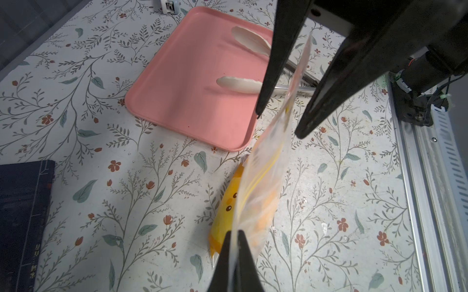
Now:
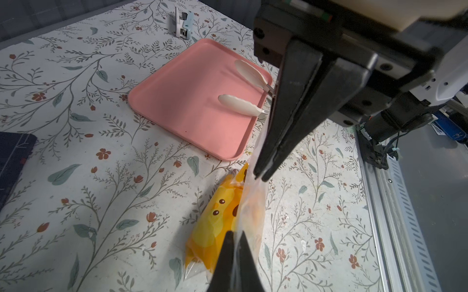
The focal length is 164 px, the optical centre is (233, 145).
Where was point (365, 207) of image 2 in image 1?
[400, 176]
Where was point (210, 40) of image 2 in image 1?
[202, 8]
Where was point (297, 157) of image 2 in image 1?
[315, 131]
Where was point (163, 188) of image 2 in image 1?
[175, 190]
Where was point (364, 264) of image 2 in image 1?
[395, 240]
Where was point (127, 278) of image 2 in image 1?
[156, 276]
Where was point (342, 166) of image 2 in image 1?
[371, 132]
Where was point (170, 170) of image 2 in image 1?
[179, 170]
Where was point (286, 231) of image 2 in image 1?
[304, 215]
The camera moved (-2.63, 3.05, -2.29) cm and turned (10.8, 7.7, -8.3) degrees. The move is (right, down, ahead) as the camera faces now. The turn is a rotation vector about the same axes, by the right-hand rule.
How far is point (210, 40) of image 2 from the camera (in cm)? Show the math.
Match in image 1: (202, 8)
Lens distortion: small, but non-square pixels can throw off triangulation
Depth by eye ~ 44.9 cm
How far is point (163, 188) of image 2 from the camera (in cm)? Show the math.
Match in image 1: (175, 190)
Lens distortion: small
With the camera's turn undone = (175, 190) rotated by (-10.8, -7.7, 8.3) degrees = (134, 218)
Shift in y = 218 - 188 = 30 px
Pixels from centre = 218 - 145 = 73 px
Depth = (focal length * move down - pixels from centre * move ahead) / shift = (164 * 3.05 - 73 * (-2.29)) / 30 = (500.2 - (-167.17)) / 30 = 667.37 / 30 = 22.2 cm
